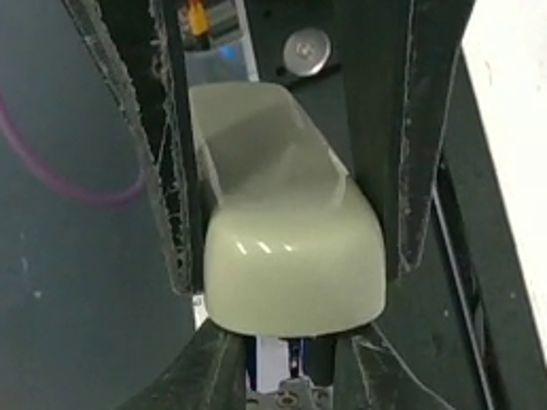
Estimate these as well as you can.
Operator: Estimate how far from the lens the spot at pixel (427, 402) is.
[A] 5 centimeters
[B] 7 centimeters
[C] 10 centimeters
Robot: [C] 10 centimeters
Operator: i need the depth for the spot at pixel (448, 349)
[A] 41 centimeters
[B] 86 centimeters
Robot: [A] 41 centimeters
Operator: Where along the depth axis is the spot at pixel (181, 389), counting from the camera?
[A] 10 centimeters
[B] 20 centimeters
Robot: [A] 10 centimeters
Operator: Work out how far the spot at pixel (427, 402) is from the spot at pixel (531, 394).
[A] 32 centimeters
[B] 22 centimeters
[C] 46 centimeters
[D] 66 centimeters
Robot: [A] 32 centimeters
Operator: Find the depth of the spot at pixel (456, 245).
[A] 43 centimeters
[B] 20 centimeters
[C] 9 centimeters
Robot: [A] 43 centimeters
